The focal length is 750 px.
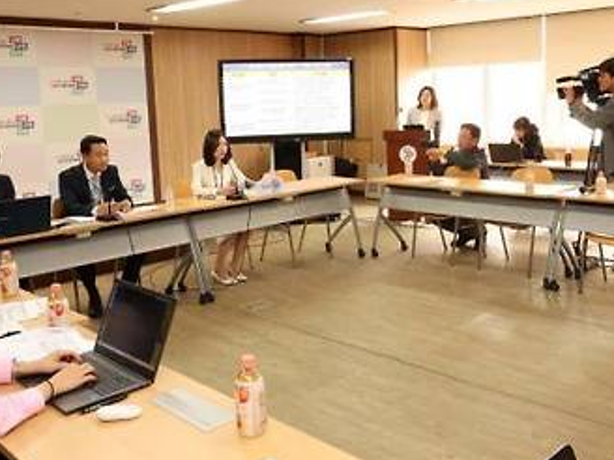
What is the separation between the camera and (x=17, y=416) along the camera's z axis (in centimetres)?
203

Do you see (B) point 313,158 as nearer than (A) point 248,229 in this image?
No

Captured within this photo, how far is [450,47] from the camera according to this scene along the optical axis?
1049 centimetres

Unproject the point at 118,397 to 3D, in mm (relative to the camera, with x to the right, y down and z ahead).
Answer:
(-536, 484, 2193)

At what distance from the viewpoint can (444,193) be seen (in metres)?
6.51

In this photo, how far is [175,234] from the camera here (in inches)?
227

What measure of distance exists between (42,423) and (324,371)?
239 centimetres

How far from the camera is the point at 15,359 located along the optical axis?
2531mm

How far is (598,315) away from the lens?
4979mm

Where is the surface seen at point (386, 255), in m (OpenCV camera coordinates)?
(0.78, 0.25, 7.17)

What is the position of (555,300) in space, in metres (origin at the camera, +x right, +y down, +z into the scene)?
(1.84, 0.52, 5.37)

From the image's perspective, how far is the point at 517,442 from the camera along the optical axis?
3273 mm

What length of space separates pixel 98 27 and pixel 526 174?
5.20 m

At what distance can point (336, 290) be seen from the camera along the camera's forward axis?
237 inches

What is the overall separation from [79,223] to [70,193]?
2.19ft

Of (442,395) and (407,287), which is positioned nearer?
(442,395)

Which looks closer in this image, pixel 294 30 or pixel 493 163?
pixel 493 163

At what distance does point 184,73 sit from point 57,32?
171cm

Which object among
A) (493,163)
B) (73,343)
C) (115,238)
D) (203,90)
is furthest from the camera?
(203,90)

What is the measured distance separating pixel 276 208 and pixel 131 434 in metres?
4.55

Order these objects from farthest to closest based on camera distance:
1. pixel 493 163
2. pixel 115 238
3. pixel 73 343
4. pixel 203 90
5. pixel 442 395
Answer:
pixel 203 90 > pixel 493 163 > pixel 115 238 > pixel 442 395 > pixel 73 343

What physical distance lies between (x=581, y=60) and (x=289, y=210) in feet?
15.2

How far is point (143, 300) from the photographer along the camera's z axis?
2382 mm
